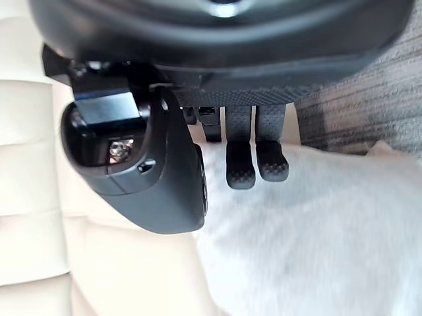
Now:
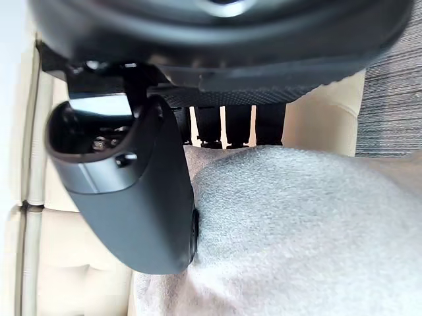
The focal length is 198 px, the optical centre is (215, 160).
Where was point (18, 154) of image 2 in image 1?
out of view
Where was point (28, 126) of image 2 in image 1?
out of view
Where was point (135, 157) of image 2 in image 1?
moved
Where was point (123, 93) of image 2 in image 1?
moved
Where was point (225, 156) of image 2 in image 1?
moved
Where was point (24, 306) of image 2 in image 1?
out of view
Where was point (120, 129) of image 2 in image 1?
moved
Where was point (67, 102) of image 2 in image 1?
on the gripper
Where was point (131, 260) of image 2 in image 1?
moved
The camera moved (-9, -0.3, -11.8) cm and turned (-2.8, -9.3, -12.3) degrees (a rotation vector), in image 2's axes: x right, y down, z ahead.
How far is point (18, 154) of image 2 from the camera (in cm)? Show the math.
In image 1: out of view, so can't triangulate
Depth ≈ 75.2 cm
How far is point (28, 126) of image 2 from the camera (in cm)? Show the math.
In image 1: out of view, so can't triangulate
Depth ≈ 75.8 cm
